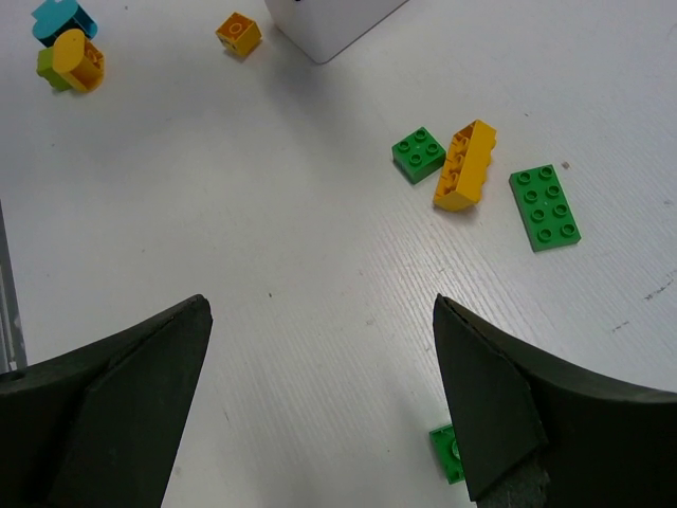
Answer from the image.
Taking min over x of the image's centre point and the green brick at (548, 221), which would be picked, the centre or the object? the centre
Leave the rightmost of the two items and take the other. Which one gets taken, the green brick at (548, 221) or the small green lego at (419, 156)? the small green lego
